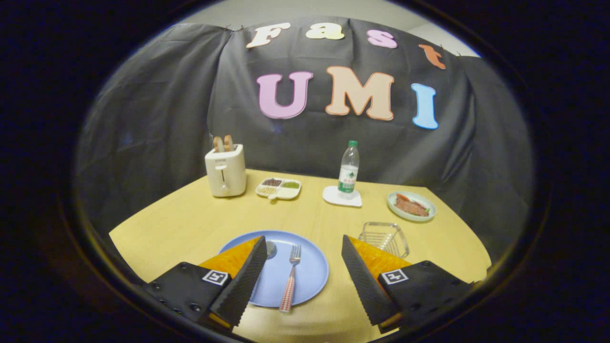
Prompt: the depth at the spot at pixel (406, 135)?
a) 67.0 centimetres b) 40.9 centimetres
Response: a)

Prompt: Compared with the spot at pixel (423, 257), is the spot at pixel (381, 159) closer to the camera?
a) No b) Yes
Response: a)

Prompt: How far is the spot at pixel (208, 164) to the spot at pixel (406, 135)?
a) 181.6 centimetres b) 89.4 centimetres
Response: b)

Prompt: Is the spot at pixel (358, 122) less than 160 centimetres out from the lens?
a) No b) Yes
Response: b)

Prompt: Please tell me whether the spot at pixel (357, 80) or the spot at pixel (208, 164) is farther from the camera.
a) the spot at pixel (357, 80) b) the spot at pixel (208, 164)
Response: a)

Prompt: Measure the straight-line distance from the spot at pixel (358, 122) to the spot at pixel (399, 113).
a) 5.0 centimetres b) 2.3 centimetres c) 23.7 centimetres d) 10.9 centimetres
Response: c)

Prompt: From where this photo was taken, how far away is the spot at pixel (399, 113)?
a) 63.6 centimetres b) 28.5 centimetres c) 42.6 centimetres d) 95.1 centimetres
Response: a)

